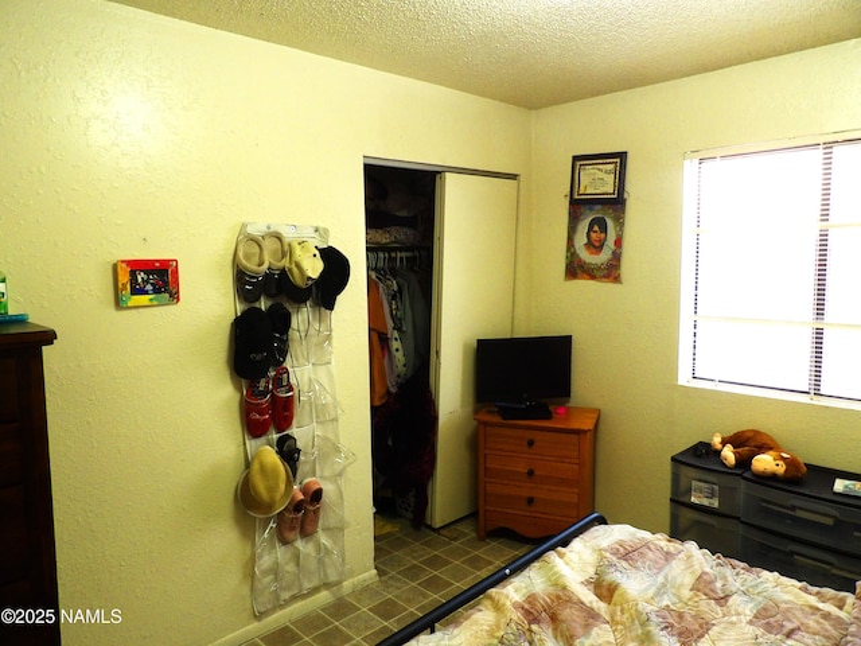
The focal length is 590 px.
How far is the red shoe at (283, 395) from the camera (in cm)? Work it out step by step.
Edge pixels: (283, 365), (283, 433)
Actual size across the view ~ 28.7 cm
Size in the image = 433 - 365 = 68 px
Depth = focal length * actual size / size in the image = 590 * 28.7 / 68 = 249.0 cm
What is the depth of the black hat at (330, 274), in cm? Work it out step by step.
Edge pixels: (336, 247), (328, 310)
Actual size across the view ~ 28.0 cm
Size in the image = sqrt((336 - 328)**2 + (310 - 247)**2) = 64 px
Depth = focal length * actual size / size in the image = 590 * 28.0 / 64 = 258.1 cm
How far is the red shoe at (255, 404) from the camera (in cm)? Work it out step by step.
Edge pixels: (256, 380), (257, 438)
Actual size across the view ~ 23.9 cm
Size in the image = sqrt((257 - 256)**2 + (438 - 380)**2) = 58 px
Depth = focal length * actual size / size in the image = 590 * 23.9 / 58 = 243.1 cm
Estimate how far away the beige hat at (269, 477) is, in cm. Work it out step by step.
Edge pixels: (265, 445), (265, 518)
Actual size across the view ~ 29.7 cm
Size in the image = 518 - 445 = 73 px
Depth = focal length * actual size / size in the image = 590 * 29.7 / 73 = 240.0 cm
